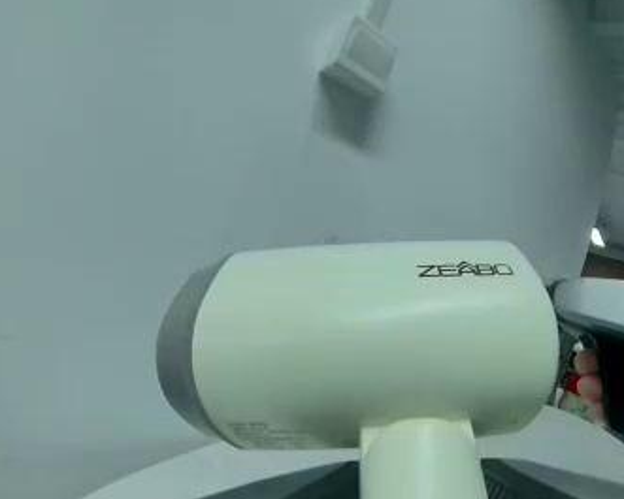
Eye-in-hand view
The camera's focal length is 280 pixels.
Camera-to-hair dryer at (376, 343) range?
76 millimeters

Give me the depth of the spot at pixel (455, 225).
567 millimeters

The spot at pixel (362, 338) and the spot at pixel (585, 151): which one is nearer to the camera?
the spot at pixel (362, 338)

